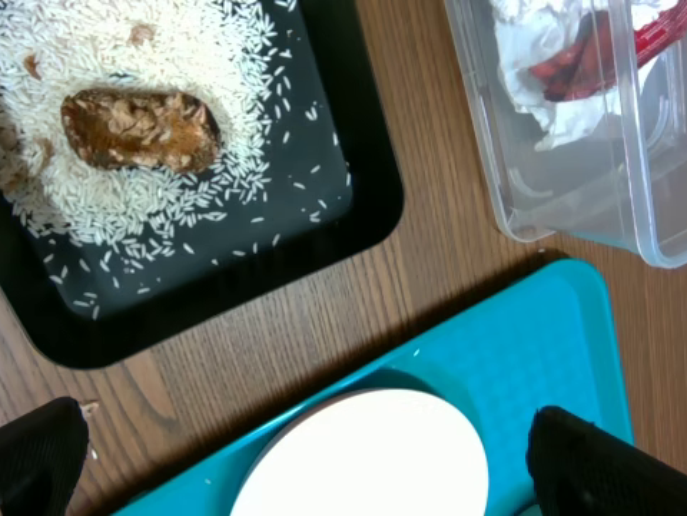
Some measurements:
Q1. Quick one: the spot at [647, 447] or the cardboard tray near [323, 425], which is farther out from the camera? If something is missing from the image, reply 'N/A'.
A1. N/A

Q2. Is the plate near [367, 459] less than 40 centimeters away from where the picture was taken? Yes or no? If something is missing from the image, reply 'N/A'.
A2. Yes.

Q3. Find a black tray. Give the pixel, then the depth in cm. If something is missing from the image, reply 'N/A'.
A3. [349, 215], 27.2 centimeters

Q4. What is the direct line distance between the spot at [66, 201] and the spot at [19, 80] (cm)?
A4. 5.5 centimeters.

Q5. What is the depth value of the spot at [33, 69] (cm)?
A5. 19.5 centimeters.

